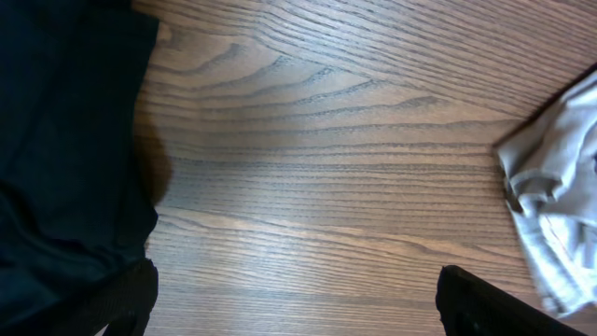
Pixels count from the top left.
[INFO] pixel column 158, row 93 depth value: 19.1 cm
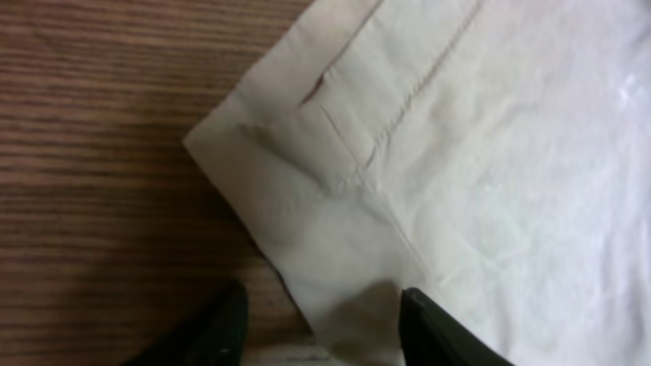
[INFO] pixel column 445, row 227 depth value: 11.2 cm
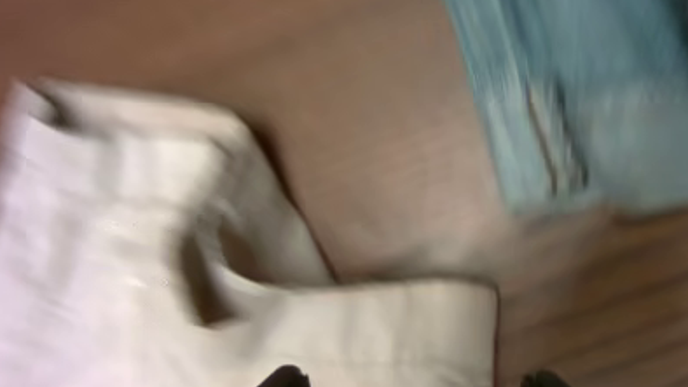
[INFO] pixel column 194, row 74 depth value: 21.9 cm
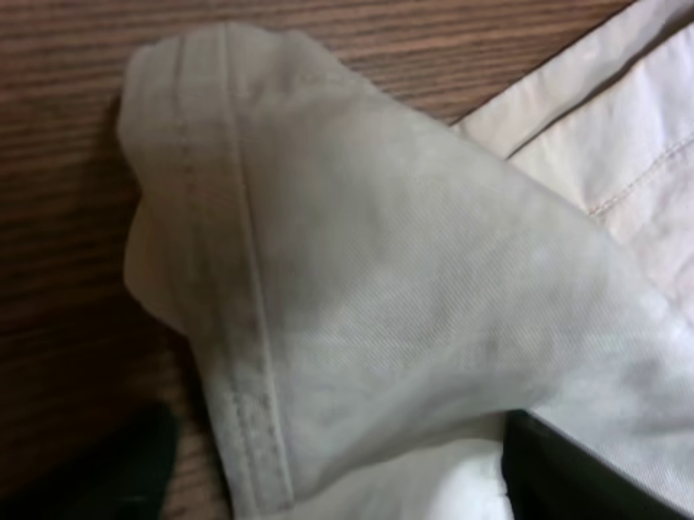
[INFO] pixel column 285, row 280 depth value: 10.5 cm
